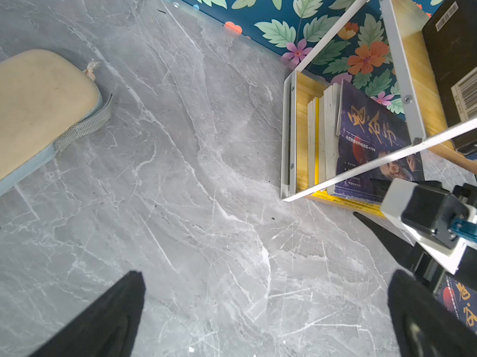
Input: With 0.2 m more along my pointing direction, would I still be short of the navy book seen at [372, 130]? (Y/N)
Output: Y
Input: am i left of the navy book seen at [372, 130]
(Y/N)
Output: Y
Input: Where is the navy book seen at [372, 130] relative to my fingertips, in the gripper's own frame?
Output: right by 0.163 m, then down by 0.065 m, then forward by 0.281 m
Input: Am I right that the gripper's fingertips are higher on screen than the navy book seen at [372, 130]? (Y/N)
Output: N
